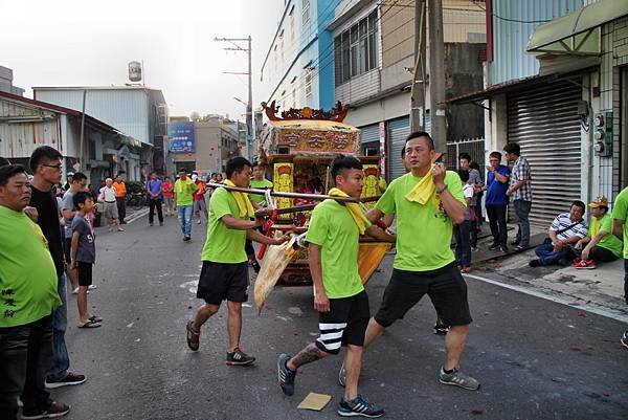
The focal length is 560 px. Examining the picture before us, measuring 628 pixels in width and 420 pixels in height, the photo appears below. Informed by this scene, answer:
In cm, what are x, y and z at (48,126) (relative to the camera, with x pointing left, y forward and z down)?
(1026, 2158, -324)

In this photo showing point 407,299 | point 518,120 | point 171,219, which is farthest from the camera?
point 171,219

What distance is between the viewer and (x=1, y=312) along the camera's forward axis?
11.0 ft

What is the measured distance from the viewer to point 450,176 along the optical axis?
167 inches

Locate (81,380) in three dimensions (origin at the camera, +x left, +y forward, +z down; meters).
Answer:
(1.91, 4.58, 1.40)

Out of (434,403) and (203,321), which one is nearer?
(434,403)

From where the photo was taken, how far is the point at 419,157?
4.21 m

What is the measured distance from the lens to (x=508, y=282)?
27.6ft

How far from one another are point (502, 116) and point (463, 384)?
980cm

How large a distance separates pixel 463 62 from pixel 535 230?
23.2 feet

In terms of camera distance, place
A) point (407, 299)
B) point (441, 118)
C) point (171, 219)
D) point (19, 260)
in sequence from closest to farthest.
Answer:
point (19, 260)
point (407, 299)
point (441, 118)
point (171, 219)

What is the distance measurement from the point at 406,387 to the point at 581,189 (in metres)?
7.71

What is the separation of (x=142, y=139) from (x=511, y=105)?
31.8 meters

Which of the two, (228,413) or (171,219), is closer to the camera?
(228,413)

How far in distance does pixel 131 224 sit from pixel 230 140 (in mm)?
43260

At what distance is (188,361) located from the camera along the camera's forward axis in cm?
502

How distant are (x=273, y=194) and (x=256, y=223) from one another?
293 mm

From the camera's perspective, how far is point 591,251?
825cm

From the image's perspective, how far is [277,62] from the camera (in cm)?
3938

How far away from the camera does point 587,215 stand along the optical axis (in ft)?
33.0

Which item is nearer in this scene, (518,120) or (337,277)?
(337,277)

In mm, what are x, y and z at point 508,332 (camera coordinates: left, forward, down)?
(-1998, 5746, 1260)

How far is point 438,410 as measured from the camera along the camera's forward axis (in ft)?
12.8
